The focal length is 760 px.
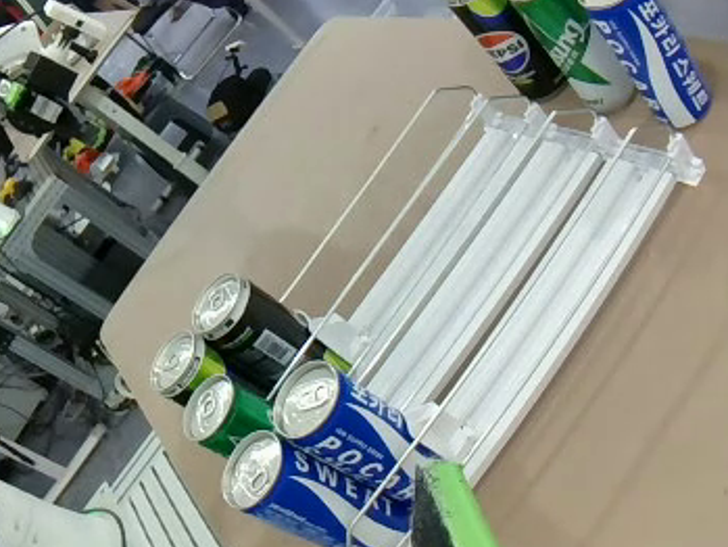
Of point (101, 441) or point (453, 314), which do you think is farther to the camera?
point (101, 441)

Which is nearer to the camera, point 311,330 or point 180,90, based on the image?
point 311,330

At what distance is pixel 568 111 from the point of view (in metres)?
0.646

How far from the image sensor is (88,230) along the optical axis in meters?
2.945

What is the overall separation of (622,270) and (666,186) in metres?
0.071

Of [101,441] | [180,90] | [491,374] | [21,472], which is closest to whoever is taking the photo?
[491,374]

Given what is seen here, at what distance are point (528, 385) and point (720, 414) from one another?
14.1cm

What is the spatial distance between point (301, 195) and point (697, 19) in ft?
4.782

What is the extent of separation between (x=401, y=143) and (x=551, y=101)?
18.3cm

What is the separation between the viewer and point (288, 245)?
2.744 feet

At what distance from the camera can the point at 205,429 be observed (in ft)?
1.653

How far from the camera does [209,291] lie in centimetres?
59.0

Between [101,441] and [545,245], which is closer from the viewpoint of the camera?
[545,245]

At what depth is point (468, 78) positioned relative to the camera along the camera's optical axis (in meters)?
0.782

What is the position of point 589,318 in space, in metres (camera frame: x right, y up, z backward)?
(0.159, -0.031, -0.519)

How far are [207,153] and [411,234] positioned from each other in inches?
109.07

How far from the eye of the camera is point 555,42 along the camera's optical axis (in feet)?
1.872

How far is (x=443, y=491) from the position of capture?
12.4 centimetres

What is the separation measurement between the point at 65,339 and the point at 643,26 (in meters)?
2.785

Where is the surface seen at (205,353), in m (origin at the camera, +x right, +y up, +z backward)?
(-0.119, -0.061, -0.560)

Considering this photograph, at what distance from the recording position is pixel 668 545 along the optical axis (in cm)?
39.7

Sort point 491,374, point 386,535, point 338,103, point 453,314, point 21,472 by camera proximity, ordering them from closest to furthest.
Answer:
point 386,535, point 491,374, point 453,314, point 338,103, point 21,472

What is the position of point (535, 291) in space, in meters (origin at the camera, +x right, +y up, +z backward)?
(0.129, -0.013, -0.562)
